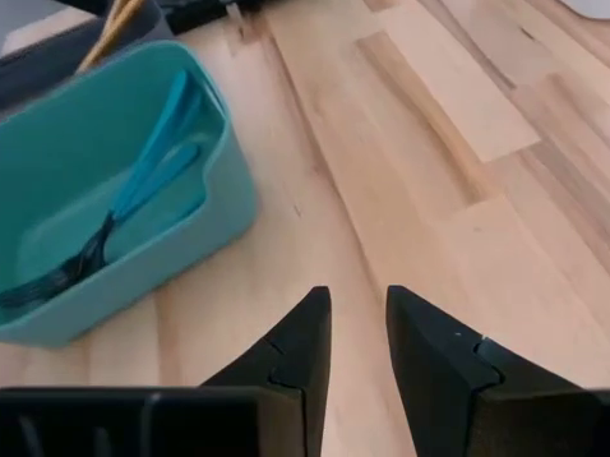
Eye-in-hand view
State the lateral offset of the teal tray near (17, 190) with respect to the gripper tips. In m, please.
It comes to 0.239m left.
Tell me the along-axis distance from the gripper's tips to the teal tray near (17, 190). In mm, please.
Roughly 198mm ahead of the tips.
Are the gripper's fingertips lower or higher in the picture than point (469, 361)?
The gripper's fingertips are higher in the picture.
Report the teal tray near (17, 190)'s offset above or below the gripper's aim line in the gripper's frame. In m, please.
Move the gripper 0.024m down.
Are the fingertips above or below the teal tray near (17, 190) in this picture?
In the picture, the fingertips are below the teal tray near (17, 190).
